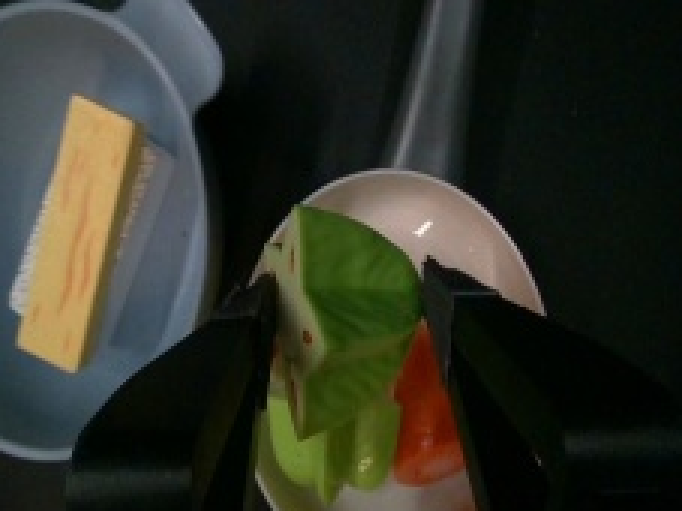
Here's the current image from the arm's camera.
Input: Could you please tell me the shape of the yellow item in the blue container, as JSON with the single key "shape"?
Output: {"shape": "rectangular block"}
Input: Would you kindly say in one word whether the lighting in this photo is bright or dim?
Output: Dim
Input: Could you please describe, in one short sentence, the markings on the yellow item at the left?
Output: It has wavy orange streaks on its surface.
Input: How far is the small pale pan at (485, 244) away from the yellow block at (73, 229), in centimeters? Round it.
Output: 15 cm
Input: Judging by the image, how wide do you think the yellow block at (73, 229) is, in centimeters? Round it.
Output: 3 cm
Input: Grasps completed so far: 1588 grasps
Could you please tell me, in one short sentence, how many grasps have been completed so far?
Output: So far, 1588 grasps have been completed.
